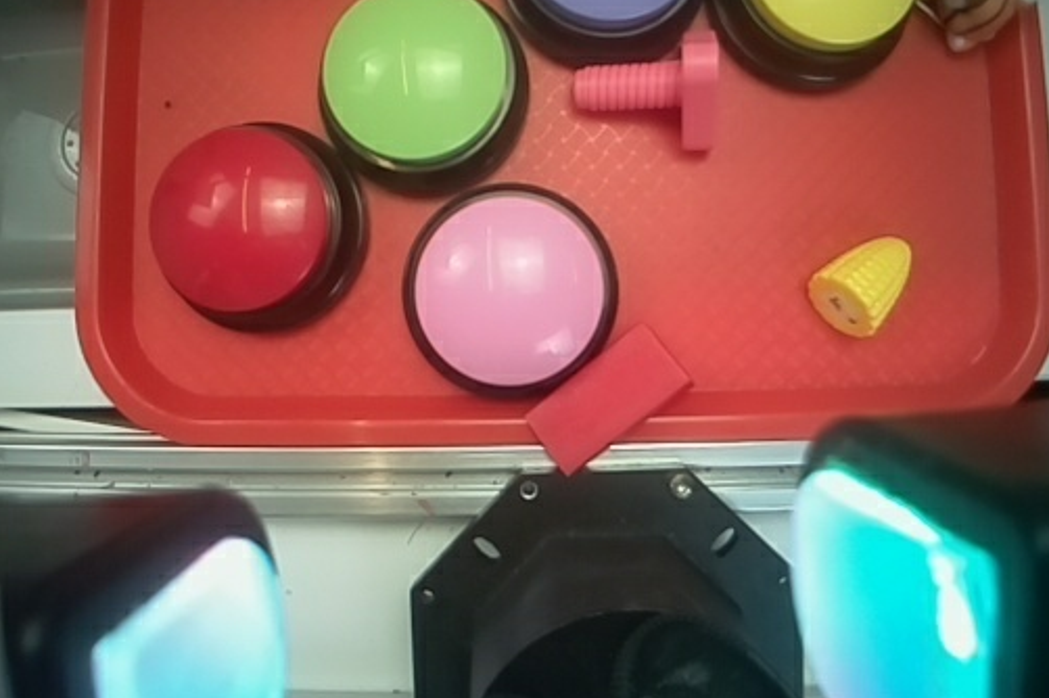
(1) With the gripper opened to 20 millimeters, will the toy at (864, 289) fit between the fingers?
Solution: no
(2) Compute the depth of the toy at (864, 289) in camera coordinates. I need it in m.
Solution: around 0.266 meters
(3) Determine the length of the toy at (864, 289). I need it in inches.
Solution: around 1.8 inches
